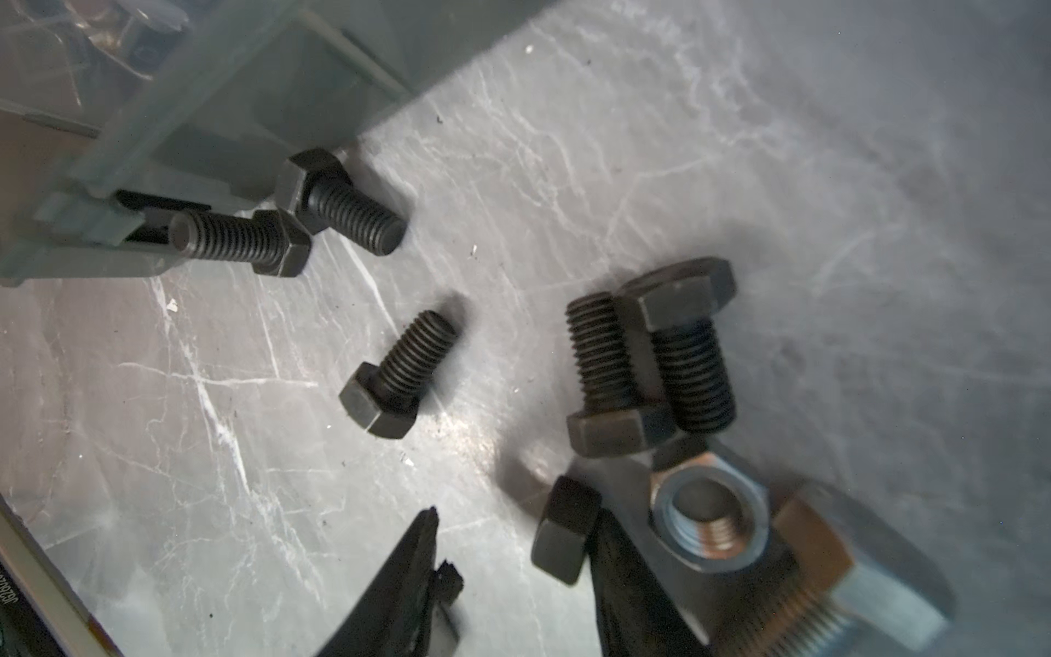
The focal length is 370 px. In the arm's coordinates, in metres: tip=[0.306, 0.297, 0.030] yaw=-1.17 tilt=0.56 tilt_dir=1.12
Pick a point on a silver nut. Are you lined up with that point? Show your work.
Silver nut: pixel (709, 500)
Spot straight below the gripper: (529, 498)
Offset right in the picture ≈ 0.047 m
Offset up in the picture ≈ 0.008 m
Picture right, in the arm's axes = (cos(yaw), sin(yaw)) = (cos(-1.17), sin(-1.17)) = (0.390, -0.921)
Picture up, in the arm's axes = (-sin(yaw), cos(yaw)) = (0.921, 0.390)
Move = offset right × picture right + offset up × picture up = 0.047 × (0.390, -0.921) + 0.008 × (0.921, 0.390) = (0.026, -0.040) m
New position = tip + move = (0.306, 0.297) + (0.026, -0.040) = (0.332, 0.257) m
Distance to move = √(0.026² + (-0.040)²) = 0.048 m
Lined up (within 0.02 m)? 0.048 ≥ 0.02, so no
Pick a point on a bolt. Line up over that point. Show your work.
Bolt: pixel (618, 425)
Spot straight below the gripper: (529, 498)
Offset right in the picture ≈ 0.028 m
Offset up in the picture ≈ 0.030 m
Picture right, in the arm's axes = (cos(yaw), sin(yaw)) = (cos(-1.17), sin(-1.17)) = (0.390, -0.921)
Picture up, in the arm's axes = (-sin(yaw), cos(yaw)) = (0.921, 0.390)
Move = offset right × picture right + offset up × picture up = 0.028 × (0.390, -0.921) + 0.030 × (0.921, 0.390) = (0.039, -0.014) m
New position = tip + move = (0.306, 0.297) + (0.039, -0.014) = (0.345, 0.283) m
Distance to move = √(0.039² + (-0.014)²) = 0.041 m
Lined up before moving (within 0.02 m)? 0.041 ≥ 0.02, so no
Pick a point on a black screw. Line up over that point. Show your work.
Black screw: pixel (345, 208)
Spot straight below the gripper: (529, 498)
Offset right in the picture ≈ -0.052 m
Offset up in the picture ≈ 0.081 m
Picture right, in the arm's axes = (cos(yaw), sin(yaw)) = (cos(-1.17), sin(-1.17)) = (0.390, -0.921)
Picture up, in the arm's axes = (-sin(yaw), cos(yaw)) = (0.921, 0.390)
Move = offset right × picture right + offset up × picture up = -0.052 × (0.390, -0.921) + 0.081 × (0.921, 0.390) = (0.054, 0.079) m
New position = tip + move = (0.306, 0.297) + (0.054, 0.079) = (0.360, 0.376) m
Distance to move = √(0.054² + 0.079²) = 0.096 m
Lined up before moving (within 0.02 m)? 0.096 ≥ 0.02, so no
